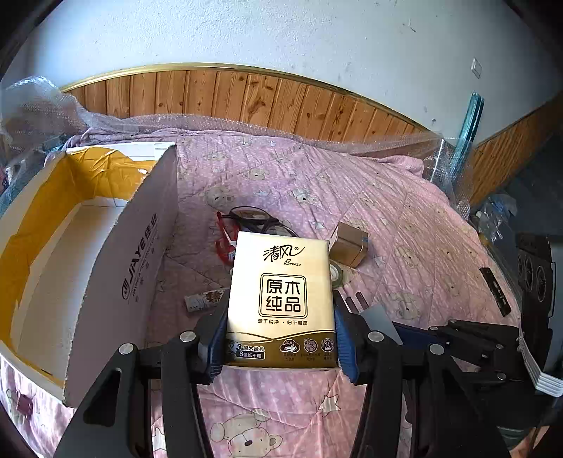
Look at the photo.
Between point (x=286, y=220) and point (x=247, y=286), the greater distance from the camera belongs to point (x=286, y=220).
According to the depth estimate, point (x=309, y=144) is 69.7 centimetres from the camera.
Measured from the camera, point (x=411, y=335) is 13.2 centimetres away.
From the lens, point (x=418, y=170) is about 77.0 centimetres away.
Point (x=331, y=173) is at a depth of 57.4 centimetres.
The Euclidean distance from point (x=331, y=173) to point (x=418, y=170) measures 50.8 centimetres.
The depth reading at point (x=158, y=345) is 18.4 centimetres.
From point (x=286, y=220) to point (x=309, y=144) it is 44.5 centimetres.
